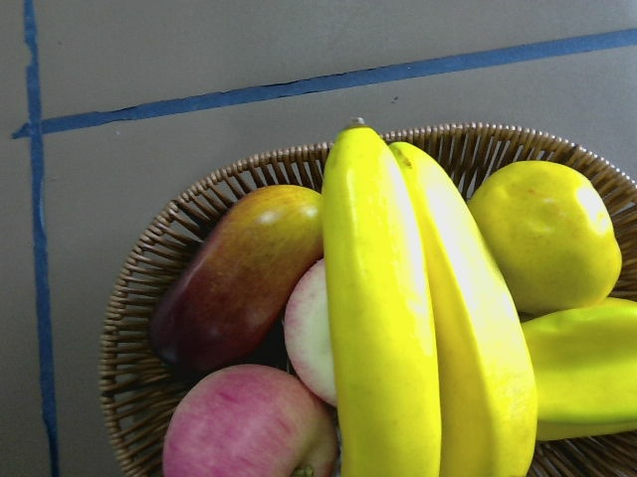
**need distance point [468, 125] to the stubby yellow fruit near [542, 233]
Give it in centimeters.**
7 centimeters

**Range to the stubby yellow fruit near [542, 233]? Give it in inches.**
8 inches

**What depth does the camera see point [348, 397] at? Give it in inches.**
7 inches

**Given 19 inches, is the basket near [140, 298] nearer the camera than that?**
yep

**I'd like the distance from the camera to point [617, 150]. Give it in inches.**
11 inches

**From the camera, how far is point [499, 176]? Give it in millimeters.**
223 millimeters

